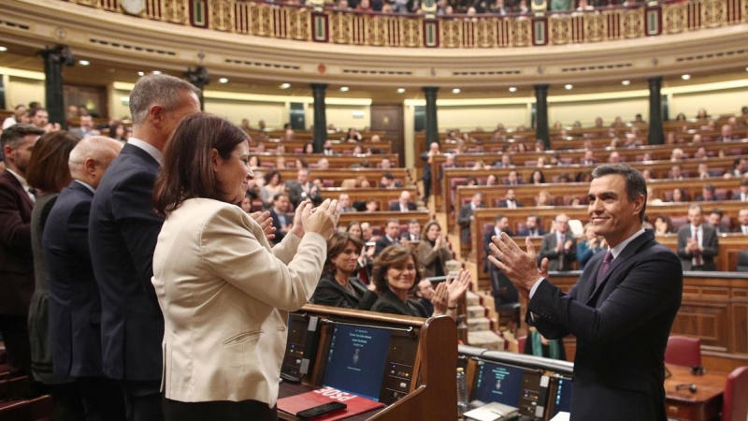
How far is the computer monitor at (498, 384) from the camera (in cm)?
253.3
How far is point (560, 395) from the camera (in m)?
2.338
